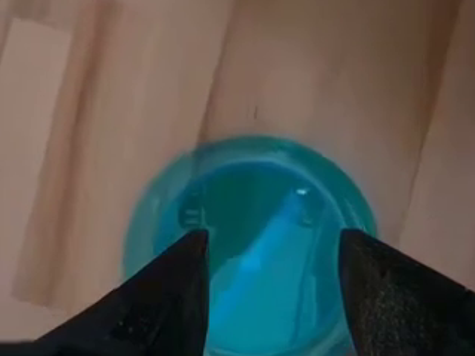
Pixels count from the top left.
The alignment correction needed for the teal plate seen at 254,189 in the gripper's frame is 0.1 cm to the right and 6.0 cm down.
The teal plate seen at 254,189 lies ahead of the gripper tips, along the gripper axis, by 18.8 cm.
